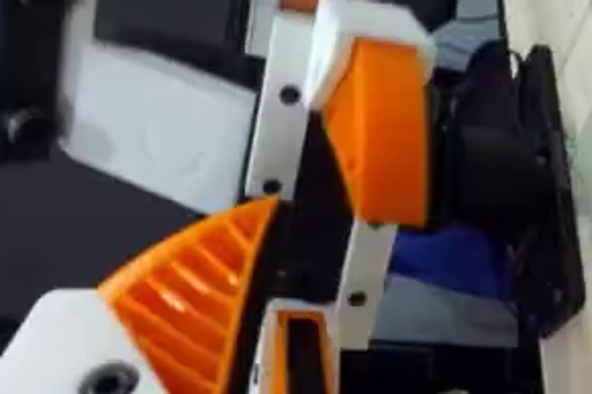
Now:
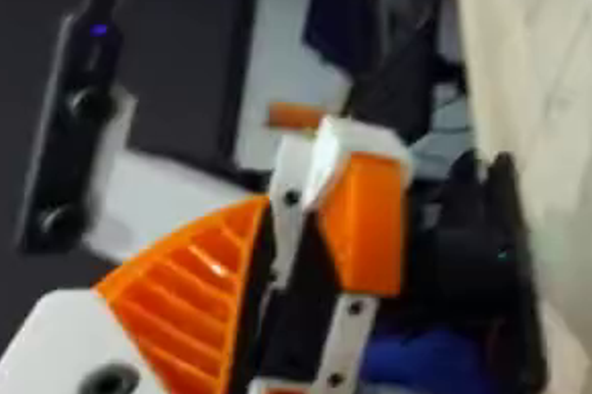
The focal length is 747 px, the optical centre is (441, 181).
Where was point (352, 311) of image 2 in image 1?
[371, 225]
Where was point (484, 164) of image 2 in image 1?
[516, 58]
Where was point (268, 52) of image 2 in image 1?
out of view
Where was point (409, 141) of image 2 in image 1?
[429, 28]
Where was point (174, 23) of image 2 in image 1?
out of view
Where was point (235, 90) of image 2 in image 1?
out of view
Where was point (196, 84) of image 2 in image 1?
out of view
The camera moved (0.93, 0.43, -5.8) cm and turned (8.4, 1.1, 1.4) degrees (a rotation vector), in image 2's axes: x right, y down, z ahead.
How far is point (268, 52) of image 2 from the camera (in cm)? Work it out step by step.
In image 1: out of view, so can't triangulate
Depth by eye ≈ 275.6 cm
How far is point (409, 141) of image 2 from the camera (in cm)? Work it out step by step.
In image 1: (429, 28)
Lens distortion: small
With the camera's turn undone = (429, 28) rotated by (-8.4, -1.1, -1.4) degrees = (413, 140)
Parallax in x = 413 − 409 = 4 px, too small to triangulate
Depth by eye ≈ 96.7 cm
